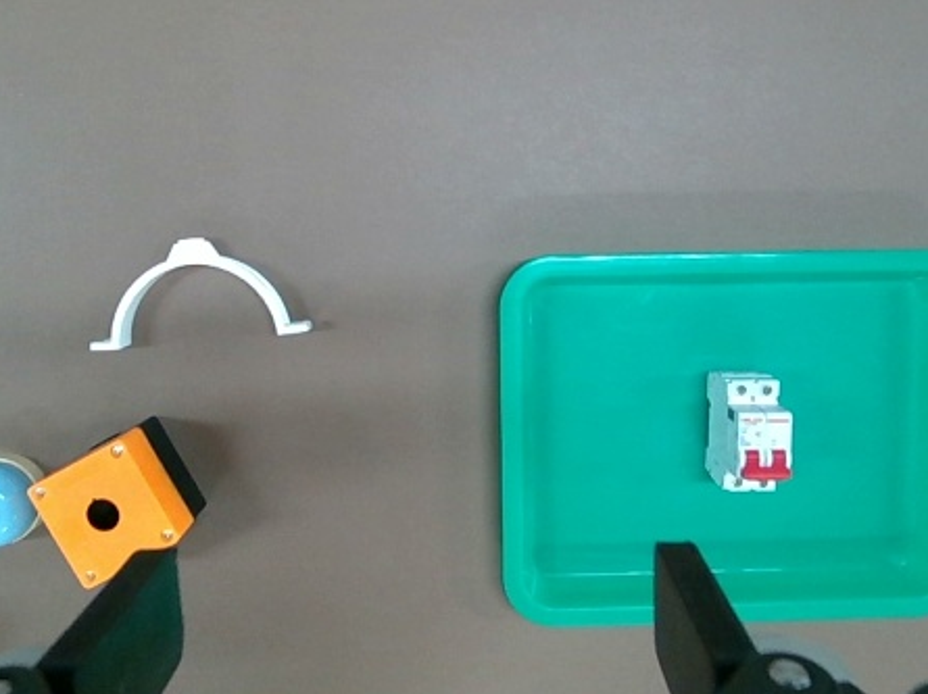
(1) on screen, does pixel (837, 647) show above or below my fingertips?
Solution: Pixel (837, 647) appears below the fingertips in the picture.
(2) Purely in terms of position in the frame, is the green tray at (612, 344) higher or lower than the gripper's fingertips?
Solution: The green tray at (612, 344) is higher in the frame.
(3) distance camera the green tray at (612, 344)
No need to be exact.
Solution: From the viewpoint of this photo, the green tray is 58 cm away.
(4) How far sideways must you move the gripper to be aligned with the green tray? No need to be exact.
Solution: To line the gripper up with the green tray, it needs to move 12 cm right.
